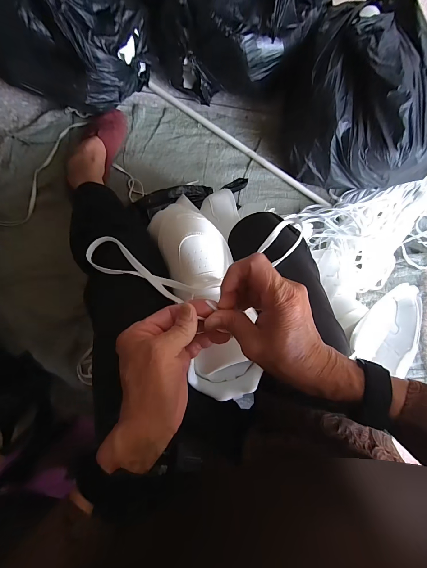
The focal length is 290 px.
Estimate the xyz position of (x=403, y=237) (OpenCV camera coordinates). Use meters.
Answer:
(0.571, -0.136, 0.831)

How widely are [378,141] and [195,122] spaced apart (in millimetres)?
474

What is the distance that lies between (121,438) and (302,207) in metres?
0.78

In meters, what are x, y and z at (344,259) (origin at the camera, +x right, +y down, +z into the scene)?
(0.369, -0.067, 0.785)

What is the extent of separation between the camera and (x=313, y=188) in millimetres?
845

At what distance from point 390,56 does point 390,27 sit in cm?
7.0

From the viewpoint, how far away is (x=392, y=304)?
23.52 inches

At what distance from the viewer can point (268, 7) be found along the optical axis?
1.833 ft

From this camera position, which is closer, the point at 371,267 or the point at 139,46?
the point at 139,46

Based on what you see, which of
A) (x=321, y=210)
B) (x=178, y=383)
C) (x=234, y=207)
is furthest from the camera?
(x=321, y=210)

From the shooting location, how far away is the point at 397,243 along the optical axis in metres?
0.83

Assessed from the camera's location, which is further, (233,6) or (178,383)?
(233,6)

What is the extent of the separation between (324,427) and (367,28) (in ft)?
2.56

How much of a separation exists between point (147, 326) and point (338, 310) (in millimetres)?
512

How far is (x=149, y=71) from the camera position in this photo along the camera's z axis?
818mm

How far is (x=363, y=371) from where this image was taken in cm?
25.6

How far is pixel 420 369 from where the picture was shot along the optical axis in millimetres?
814

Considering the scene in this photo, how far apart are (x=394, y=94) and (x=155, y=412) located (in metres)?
0.77

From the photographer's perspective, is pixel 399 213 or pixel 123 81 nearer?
pixel 123 81

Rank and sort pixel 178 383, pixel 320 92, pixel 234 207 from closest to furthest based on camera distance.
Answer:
pixel 178 383
pixel 234 207
pixel 320 92

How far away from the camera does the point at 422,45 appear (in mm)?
628

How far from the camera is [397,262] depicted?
0.83 metres

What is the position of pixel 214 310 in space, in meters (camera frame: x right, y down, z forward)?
(0.003, 0.027, 0.275)
